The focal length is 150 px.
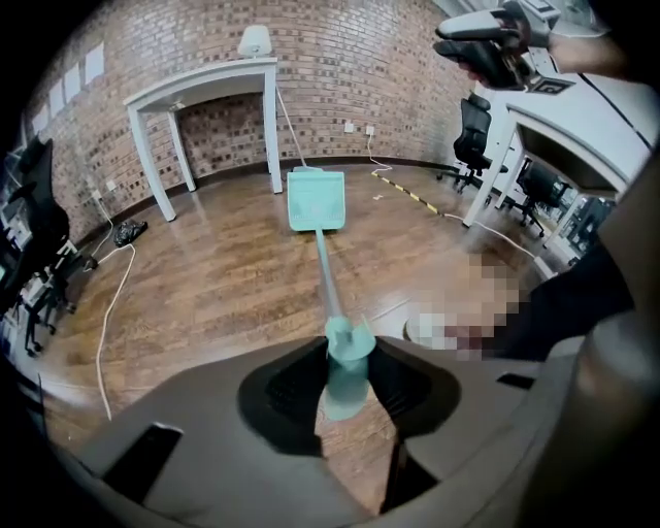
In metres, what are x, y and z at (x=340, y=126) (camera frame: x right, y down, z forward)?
(0.013, -1.263, 1.202)

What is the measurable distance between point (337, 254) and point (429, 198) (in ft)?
3.10

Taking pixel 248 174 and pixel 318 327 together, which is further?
pixel 248 174

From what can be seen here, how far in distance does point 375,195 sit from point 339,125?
902mm

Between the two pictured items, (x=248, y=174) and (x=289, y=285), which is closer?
(x=289, y=285)

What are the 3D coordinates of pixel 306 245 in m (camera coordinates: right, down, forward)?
(-0.123, -0.054, 0.582)

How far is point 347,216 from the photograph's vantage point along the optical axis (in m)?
0.75

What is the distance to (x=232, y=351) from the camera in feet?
1.01

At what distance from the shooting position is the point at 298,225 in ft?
1.99

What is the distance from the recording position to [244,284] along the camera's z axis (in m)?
0.44

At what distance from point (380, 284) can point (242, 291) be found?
42.7 cm

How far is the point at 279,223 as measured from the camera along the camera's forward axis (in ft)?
2.21

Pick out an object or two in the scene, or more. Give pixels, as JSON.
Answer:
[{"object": "white worktop", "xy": [206, 87]}]

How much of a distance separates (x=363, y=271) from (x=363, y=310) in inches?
5.58

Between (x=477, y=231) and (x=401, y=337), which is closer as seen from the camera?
(x=401, y=337)

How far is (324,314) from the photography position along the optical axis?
404 millimetres

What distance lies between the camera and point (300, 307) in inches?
16.19

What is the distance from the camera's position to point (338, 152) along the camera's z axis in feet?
4.53
